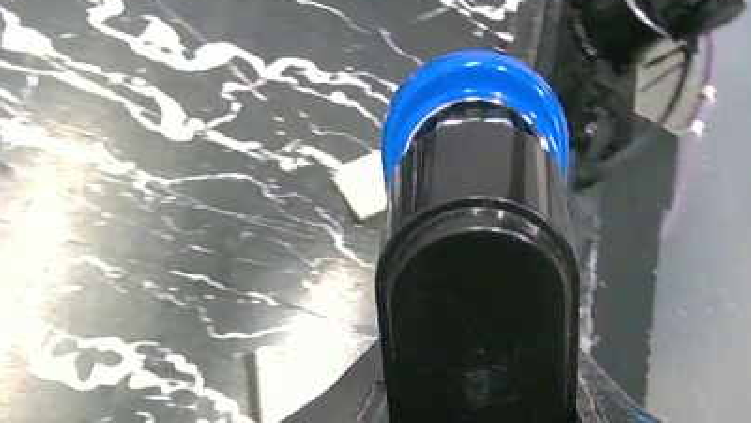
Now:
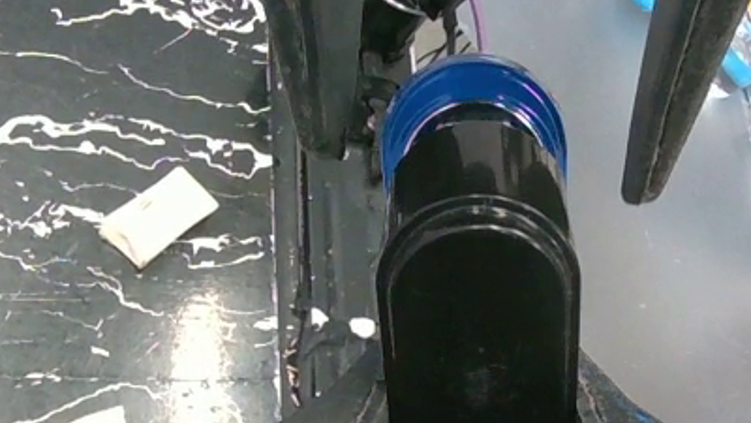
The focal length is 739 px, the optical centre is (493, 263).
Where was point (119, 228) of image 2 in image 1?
[349, 178]
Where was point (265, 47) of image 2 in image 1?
[509, 36]
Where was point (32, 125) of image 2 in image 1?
[300, 67]
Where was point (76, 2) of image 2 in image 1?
out of view
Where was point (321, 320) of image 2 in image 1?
hidden
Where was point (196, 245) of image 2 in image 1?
hidden
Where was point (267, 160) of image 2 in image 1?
hidden
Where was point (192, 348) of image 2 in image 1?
hidden
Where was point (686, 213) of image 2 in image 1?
out of view
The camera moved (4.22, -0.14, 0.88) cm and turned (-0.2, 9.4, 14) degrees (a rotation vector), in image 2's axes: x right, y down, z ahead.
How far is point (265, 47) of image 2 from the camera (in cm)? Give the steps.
In image 1: (509, 36)
Lens distortion: small
Without the rotation = (509, 36) rotated by (0.2, -9.4, -14) degrees = (331, 47)
Shift in x = 331 - 265 = 66 px
Pixels from centre = 331 - 493 = -162 px
Depth = (focal length × move right - pixels from centre × move ahead) / shift = (739 × 4.22 - (-162) × 0.88) / 66 = (3118.58 - (-142.56)) / 66 = 3261.14 / 66 = 49.4 cm
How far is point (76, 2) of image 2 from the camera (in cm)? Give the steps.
In image 1: out of view, so can't triangulate
Estimated depth ≈ 42.5 cm
